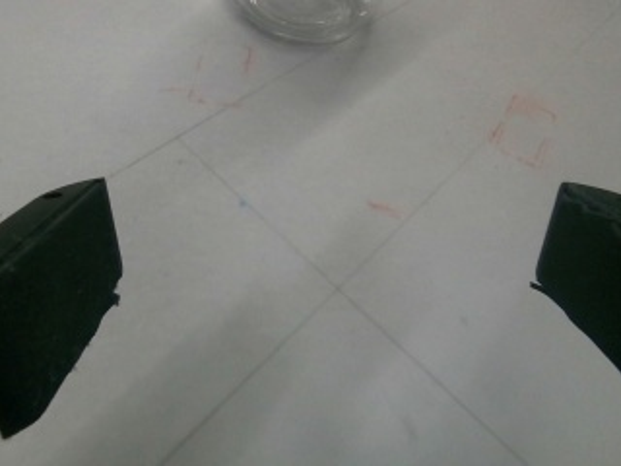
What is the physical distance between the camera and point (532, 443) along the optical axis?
0.440 ft

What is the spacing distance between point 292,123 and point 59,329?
0.456ft

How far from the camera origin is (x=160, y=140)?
17.0cm

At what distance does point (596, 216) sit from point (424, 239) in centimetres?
9.7

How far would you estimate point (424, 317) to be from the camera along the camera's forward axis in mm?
150

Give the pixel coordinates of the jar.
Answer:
(309, 18)

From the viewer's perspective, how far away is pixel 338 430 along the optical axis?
4.98 inches

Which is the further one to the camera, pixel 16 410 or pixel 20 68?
pixel 20 68

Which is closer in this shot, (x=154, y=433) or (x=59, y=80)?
(x=154, y=433)

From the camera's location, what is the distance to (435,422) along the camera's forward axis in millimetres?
133

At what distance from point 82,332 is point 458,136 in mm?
179

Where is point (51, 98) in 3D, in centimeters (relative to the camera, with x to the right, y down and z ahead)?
(-10.9, -5.7, 17.3)

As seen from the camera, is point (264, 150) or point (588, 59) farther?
point (588, 59)

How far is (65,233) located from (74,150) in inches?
4.41

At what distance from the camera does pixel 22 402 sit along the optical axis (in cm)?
6.1

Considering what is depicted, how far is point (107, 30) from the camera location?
198 millimetres

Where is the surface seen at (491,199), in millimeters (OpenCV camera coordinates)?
(78, -15, 183)

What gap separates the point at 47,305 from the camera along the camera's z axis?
0.065 metres
